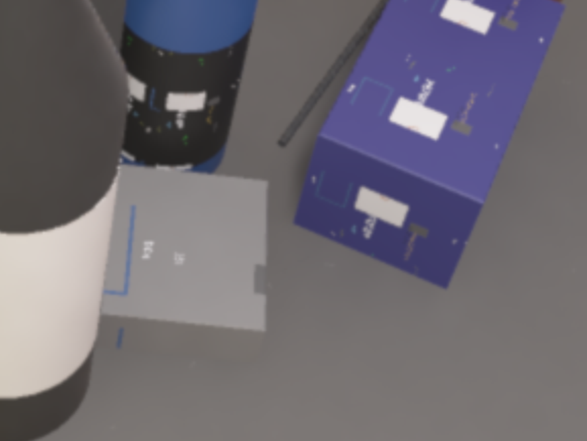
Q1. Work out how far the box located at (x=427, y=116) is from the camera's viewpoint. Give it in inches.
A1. 28.4

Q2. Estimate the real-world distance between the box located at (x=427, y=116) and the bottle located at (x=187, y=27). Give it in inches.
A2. 4.8

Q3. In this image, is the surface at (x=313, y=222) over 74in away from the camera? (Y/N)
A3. N

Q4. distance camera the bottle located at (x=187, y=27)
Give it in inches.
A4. 26.4

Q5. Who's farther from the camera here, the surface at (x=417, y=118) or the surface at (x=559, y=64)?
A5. surface at (x=559, y=64)

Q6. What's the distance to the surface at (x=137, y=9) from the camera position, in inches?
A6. 26.5

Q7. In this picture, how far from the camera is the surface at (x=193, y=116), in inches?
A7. 28.3

